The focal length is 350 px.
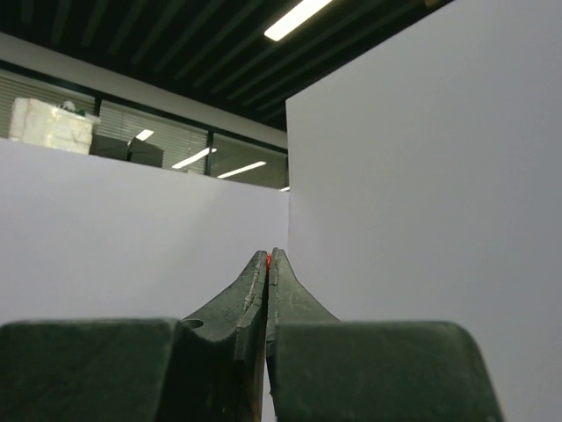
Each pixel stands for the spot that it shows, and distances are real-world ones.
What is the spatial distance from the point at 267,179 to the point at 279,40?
1363 millimetres

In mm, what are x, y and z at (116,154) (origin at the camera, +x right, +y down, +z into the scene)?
(-1033, -366, 2142)

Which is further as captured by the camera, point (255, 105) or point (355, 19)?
point (255, 105)

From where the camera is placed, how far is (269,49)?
2267 mm

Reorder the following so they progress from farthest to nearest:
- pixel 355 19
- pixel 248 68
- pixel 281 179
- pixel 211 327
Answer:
pixel 281 179 → pixel 248 68 → pixel 355 19 → pixel 211 327

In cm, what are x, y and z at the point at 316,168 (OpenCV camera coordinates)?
(8.5, -11.4, 88.0)

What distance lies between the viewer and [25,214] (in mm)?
624

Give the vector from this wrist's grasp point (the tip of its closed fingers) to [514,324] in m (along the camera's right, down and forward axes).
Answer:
(0.340, 0.142, 0.348)

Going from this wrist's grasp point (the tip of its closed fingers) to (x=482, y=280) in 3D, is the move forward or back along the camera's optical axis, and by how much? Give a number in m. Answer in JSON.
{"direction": "forward", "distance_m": 0.387}

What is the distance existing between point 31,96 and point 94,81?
0.398 m

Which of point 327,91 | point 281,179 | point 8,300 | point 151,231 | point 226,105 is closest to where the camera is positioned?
point 8,300

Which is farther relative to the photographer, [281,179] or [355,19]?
[281,179]

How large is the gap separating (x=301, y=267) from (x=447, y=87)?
530mm

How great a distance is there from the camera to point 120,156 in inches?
84.48

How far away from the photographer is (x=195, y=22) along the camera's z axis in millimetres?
2050

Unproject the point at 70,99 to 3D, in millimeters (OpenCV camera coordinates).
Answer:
(-1433, -766, 2319)

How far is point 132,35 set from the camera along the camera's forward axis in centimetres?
217.5

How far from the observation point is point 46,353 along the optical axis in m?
0.032

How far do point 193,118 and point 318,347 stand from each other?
2.981 meters

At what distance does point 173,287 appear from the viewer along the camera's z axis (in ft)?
2.494

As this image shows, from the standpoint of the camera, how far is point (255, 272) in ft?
0.370

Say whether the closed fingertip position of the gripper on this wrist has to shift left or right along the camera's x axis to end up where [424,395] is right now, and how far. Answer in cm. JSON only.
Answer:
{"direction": "right", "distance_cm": 1.7}

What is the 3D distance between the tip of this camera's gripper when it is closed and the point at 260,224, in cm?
76.5

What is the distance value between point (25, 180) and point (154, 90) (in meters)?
2.256

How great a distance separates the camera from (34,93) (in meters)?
2.196

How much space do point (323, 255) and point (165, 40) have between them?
6.590 feet

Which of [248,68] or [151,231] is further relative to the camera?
[248,68]
